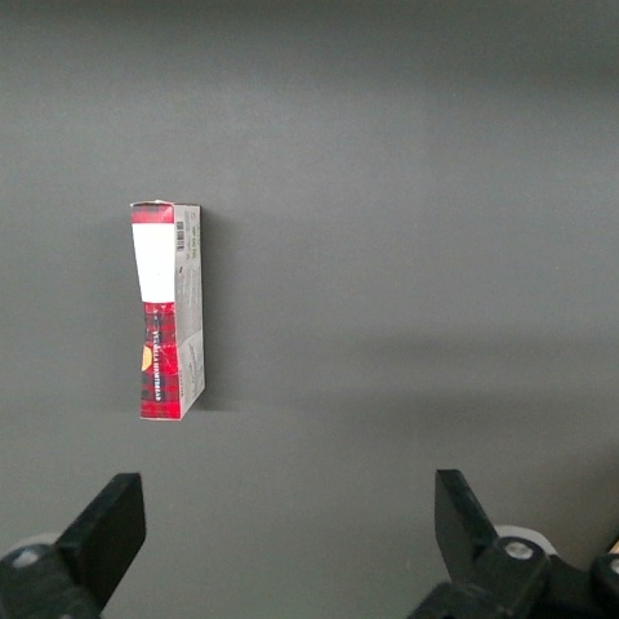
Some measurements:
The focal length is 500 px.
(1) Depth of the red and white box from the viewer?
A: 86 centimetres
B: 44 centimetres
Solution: B
